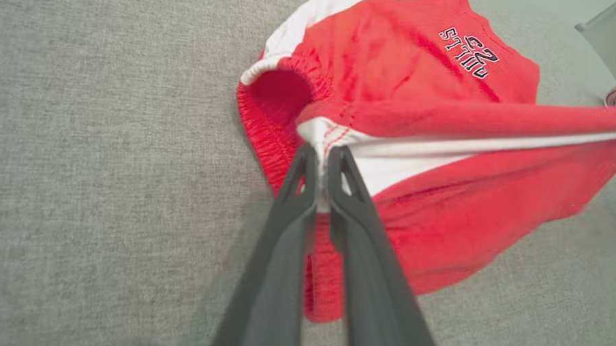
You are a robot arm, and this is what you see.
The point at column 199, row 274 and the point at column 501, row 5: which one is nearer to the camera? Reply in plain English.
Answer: In the depth comparison of the point at column 199, row 274 and the point at column 501, row 5, the closer one is the point at column 199, row 274.
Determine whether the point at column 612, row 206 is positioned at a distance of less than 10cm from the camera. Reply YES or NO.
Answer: NO
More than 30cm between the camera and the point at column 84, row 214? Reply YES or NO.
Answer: NO
